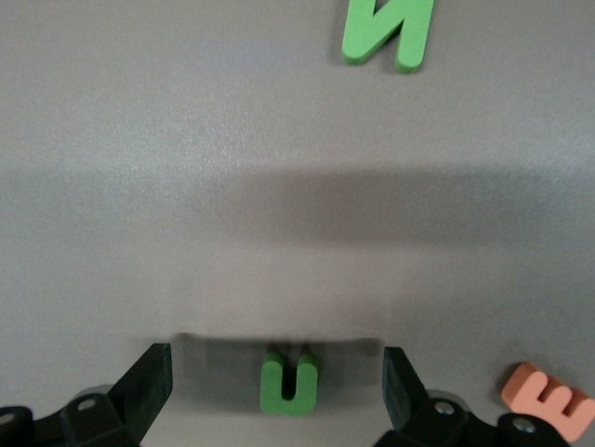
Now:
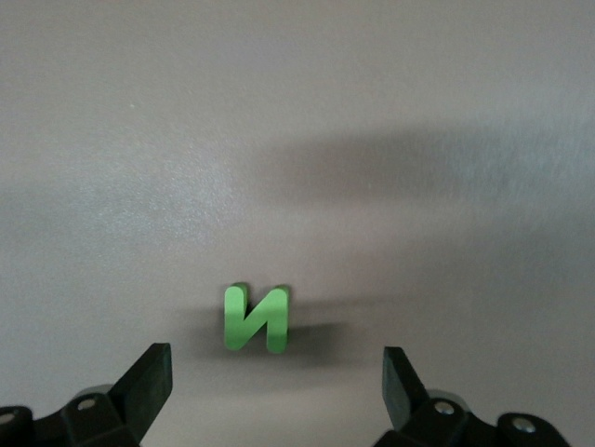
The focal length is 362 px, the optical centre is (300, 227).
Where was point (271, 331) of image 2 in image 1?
[408, 40]
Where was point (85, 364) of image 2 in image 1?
[148, 81]
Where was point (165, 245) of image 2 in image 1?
out of view
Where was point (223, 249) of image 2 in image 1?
out of view
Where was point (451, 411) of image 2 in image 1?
on the gripper
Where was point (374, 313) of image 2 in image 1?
[538, 42]
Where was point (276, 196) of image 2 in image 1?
out of view
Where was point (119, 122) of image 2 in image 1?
out of view
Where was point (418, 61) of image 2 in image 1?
out of view
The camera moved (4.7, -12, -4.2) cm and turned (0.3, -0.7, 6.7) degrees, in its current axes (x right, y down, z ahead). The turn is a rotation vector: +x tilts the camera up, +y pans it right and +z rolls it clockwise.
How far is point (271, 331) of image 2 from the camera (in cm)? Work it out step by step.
Same point in image 1: (408, 40)
Lens distortion: small
Without the rotation = (408, 40) rotated by (-0.3, 0.7, -6.7) degrees = (390, 30)
Shift in y = 30 - 331 = -301 px
Pixels from centre = 30 - 227 = -197 px
Depth = (focal length × move down - pixels from centre × move ahead) / shift = (362 × (-12) - (-197) × (-4.2)) / (-301) = (-4344 - 827.4) / (-301) = -5171.4 / (-301) = 17.2 cm
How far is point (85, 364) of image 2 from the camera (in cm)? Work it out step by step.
Same point in image 1: (148, 81)
Lens distortion: small
Without the rotation = (148, 81) rotated by (-0.3, 0.7, -6.7) degrees = (138, 102)
Shift in y = 102 - 364 = -262 px
Pixels from centre = 102 - 227 = -125 px
Depth = (focal length × move down - pixels from centre × move ahead) / shift = (362 × (-12) - (-125) × (-4.2)) / (-262) = (-4344 - 525) / (-262) = -4869 / (-262) = 18.6 cm
